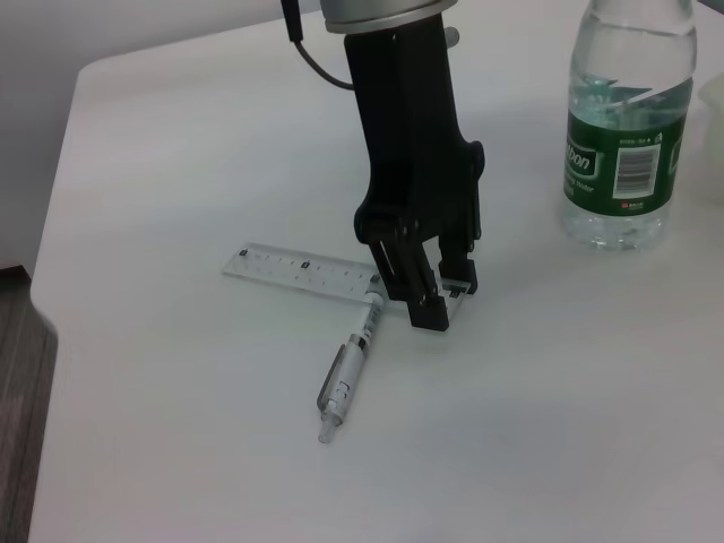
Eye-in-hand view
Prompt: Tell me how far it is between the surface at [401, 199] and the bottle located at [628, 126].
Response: 4.9 in

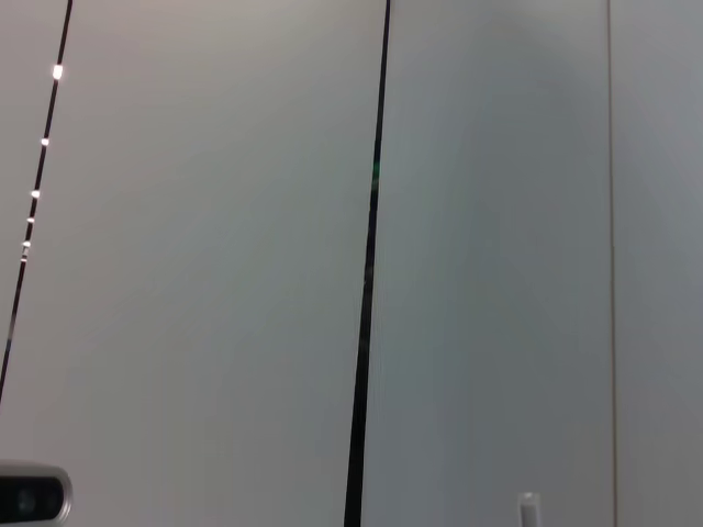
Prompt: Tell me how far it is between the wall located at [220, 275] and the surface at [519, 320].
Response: 13.7 in

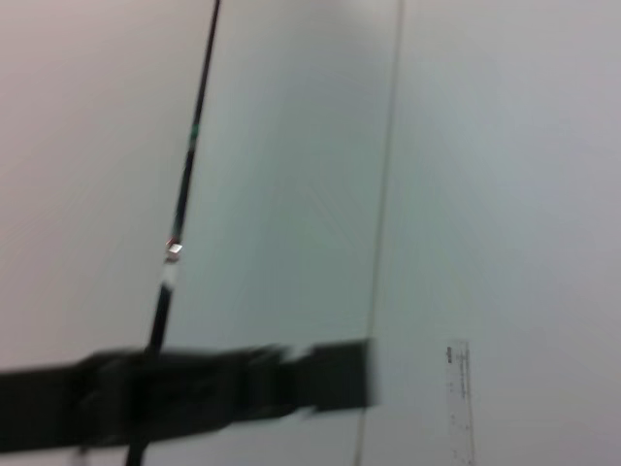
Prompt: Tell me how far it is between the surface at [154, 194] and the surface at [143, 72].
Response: 6.8 in

